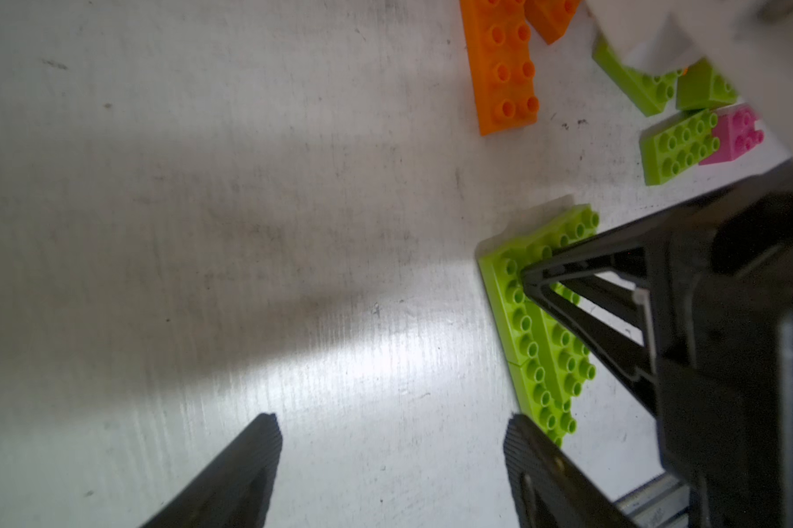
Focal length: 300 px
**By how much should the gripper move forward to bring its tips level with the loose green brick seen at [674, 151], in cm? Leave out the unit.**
14

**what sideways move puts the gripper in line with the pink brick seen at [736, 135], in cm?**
right by 24

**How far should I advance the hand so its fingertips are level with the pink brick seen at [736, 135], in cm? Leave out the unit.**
16

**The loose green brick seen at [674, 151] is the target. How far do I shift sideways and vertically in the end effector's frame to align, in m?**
right by 0.19 / up by 0.06

